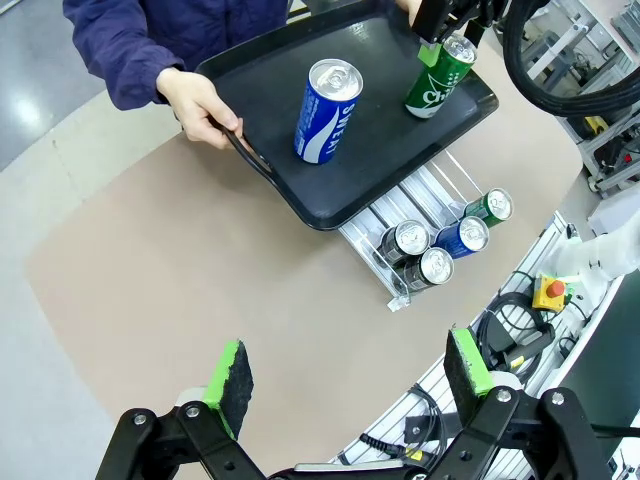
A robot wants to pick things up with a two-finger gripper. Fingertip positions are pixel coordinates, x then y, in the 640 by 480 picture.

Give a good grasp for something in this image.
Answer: [[296, 85], [363, 108]]

